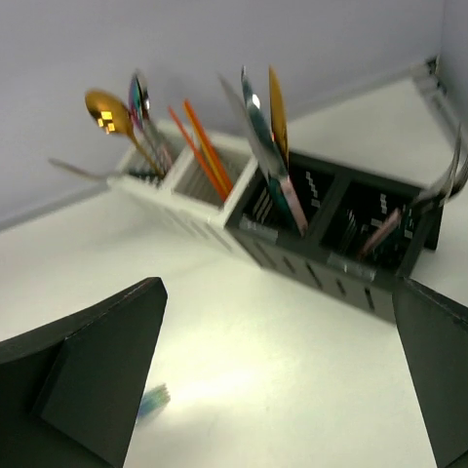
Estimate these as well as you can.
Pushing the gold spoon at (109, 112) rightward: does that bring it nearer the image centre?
yes
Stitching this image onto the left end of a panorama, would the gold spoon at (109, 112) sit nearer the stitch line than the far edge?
no
